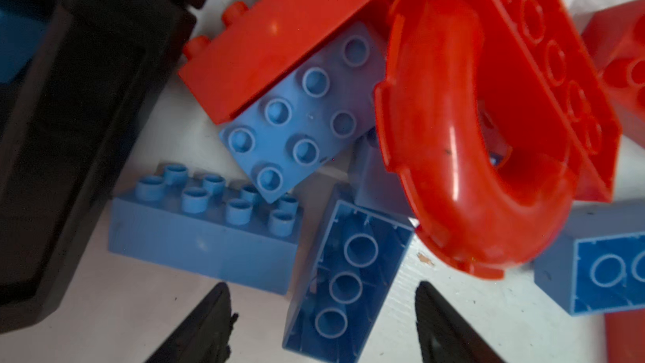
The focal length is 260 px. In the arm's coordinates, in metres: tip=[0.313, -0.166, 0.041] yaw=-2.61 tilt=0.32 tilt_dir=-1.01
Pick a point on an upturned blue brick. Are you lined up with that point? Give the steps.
Upturned blue brick: at (346, 284)
Going straight down, the gripper lands at: (322, 275)
Gap right in the image: about 0.010 m
Gap up in the image: about -0.005 m
Image right, in the arm's axes = (cos(yaw), sin(yaw)) = (cos(-2.61), sin(-2.61)) = (-0.862, -0.507)
Image up, in the arm's axes = (-sin(yaw), cos(yaw)) = (0.507, -0.862)
Move = gap right * image right + gap up * image up = 0.010 * (-0.862, -0.507) + (-0.005) * (0.507, -0.862) = (-0.011, -0.001) m
New position = tip + move = (0.313, -0.166) + (-0.011, -0.001) = (0.302, -0.167) m
Distance to move = sqrt((-0.011)^2 + (-0.001)^2) = 0.011 m
Lined up (within 0.02 m)? 0.011 < 0.02, so yes
